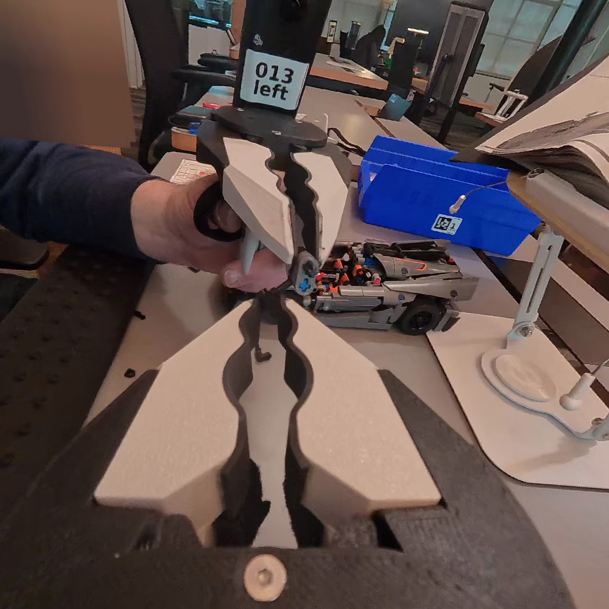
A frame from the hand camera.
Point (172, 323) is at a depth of 0.35 metres.
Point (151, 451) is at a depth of 0.07 metres.
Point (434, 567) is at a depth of 0.05 metres.
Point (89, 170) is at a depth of 0.33 metres.
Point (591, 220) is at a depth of 0.29 metres.
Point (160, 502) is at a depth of 0.06 metres.
